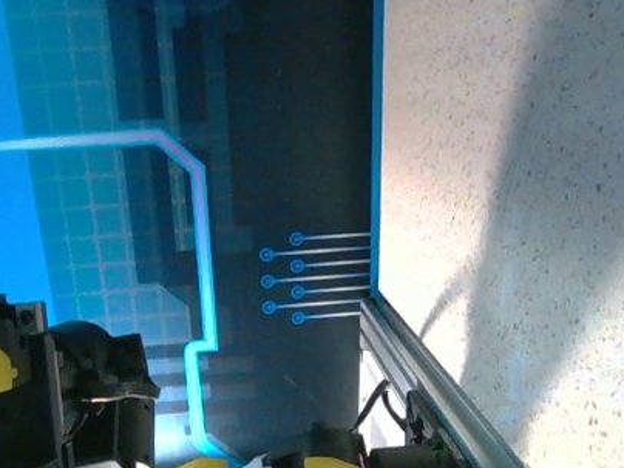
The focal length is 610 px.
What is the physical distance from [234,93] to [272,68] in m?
0.05

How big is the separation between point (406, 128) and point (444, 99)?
9.1 cm

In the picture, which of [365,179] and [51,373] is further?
[365,179]

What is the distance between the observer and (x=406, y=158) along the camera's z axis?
60.9cm

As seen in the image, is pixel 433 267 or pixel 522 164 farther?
pixel 433 267

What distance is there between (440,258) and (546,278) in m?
0.17

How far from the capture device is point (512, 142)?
40.3 cm

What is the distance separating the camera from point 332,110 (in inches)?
29.35

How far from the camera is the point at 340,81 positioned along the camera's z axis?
0.74 meters

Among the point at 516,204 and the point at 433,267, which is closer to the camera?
the point at 516,204

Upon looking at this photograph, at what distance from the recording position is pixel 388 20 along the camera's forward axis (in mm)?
642

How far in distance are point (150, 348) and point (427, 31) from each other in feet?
1.67

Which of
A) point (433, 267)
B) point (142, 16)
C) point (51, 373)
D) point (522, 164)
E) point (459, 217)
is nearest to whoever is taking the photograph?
point (51, 373)

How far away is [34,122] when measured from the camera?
684mm

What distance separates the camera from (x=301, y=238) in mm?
777

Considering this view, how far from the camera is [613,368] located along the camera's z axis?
311mm

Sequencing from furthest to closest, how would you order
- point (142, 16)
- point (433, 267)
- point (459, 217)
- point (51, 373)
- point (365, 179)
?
point (365, 179) → point (142, 16) → point (433, 267) → point (459, 217) → point (51, 373)

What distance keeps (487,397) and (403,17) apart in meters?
0.36

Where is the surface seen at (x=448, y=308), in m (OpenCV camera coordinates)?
(0.115, 0.063, 0.520)

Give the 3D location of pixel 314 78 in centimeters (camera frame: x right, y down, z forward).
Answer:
(0.2, -18.5, 73.2)

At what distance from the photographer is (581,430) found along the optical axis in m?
0.34

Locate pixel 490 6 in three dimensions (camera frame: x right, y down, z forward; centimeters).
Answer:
(11.9, -15.2, 42.3)

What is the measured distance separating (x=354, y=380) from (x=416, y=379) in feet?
0.80
